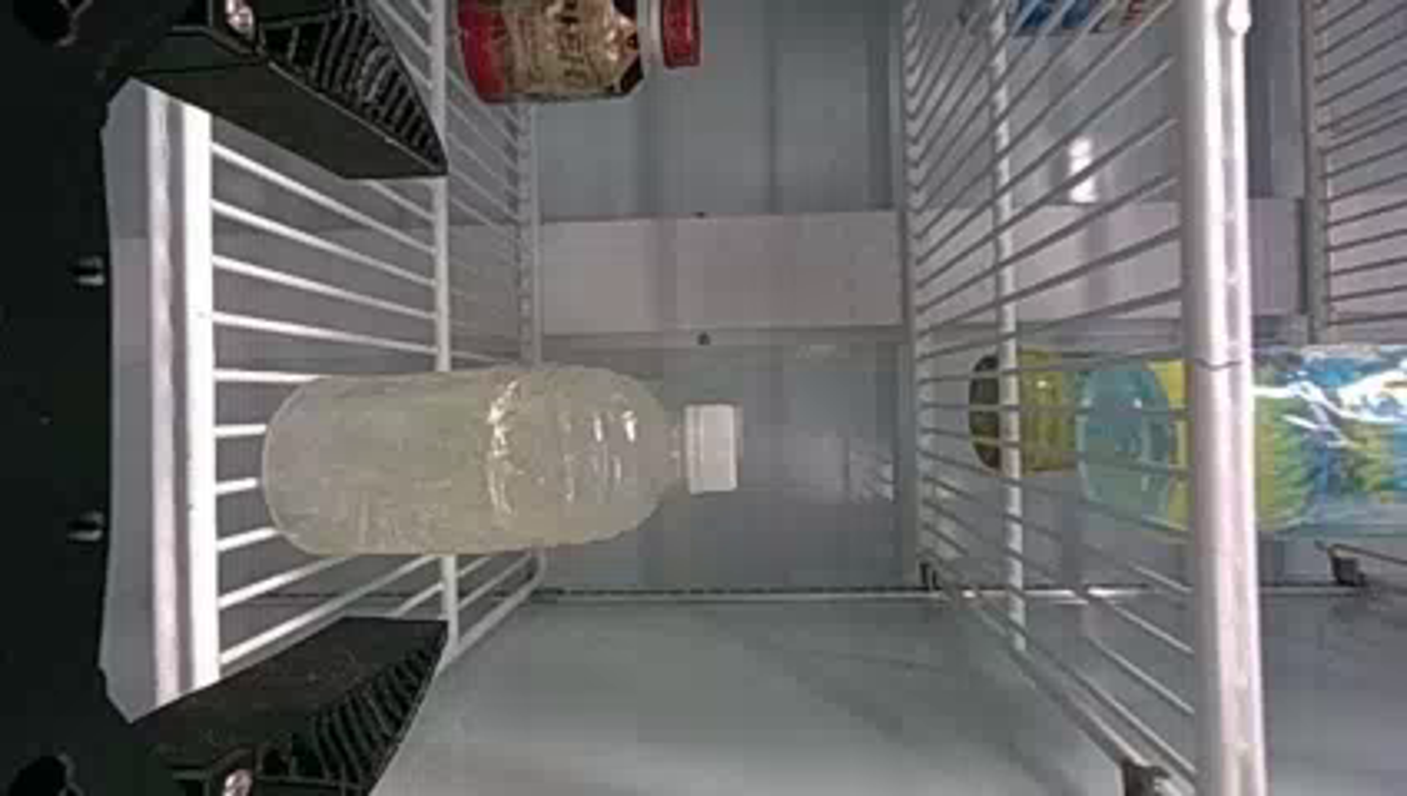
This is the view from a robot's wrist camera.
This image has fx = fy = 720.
Please work out how wide the bottle at 496,459 is. (Unit: metres) A rough figure will do. Reply in plain English. Edge to edge, the bottle at 496,459 spans 0.06 m.
Measure longest side of the bottle at 496,459. (Unit: metres) A rough figure will do. Reply in plain English. The estimated length of the bottle at 496,459 is 0.15 m.
distance from camera to the bottle at 496,459, in metres? A rough figure will do. Reply in plain English. The bottle at 496,459 has a depth from the camera of 0.23 m.
